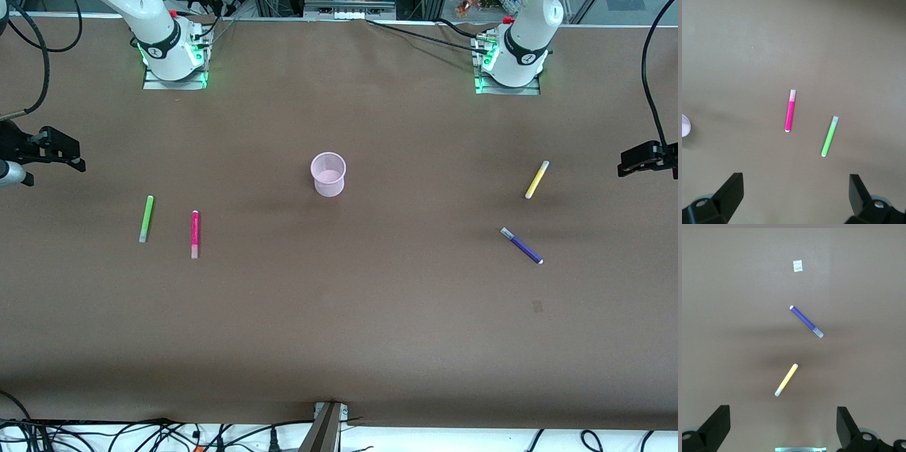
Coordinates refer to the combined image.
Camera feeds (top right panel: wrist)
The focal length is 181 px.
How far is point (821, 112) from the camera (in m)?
0.55
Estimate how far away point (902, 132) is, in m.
0.54
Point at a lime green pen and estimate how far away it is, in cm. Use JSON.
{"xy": [829, 136], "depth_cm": 55.5}
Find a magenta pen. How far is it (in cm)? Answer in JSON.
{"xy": [790, 117], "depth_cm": 56.1}
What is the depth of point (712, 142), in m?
0.60
